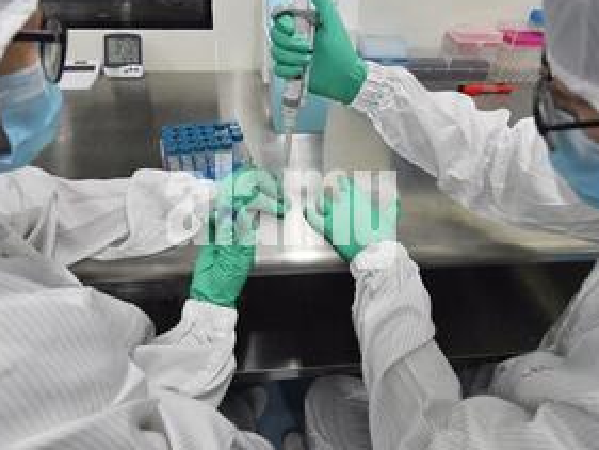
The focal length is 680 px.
less depth (the blue face mask @ (24, 118) vs the green nitrile glove @ (235, 235)) = the blue face mask
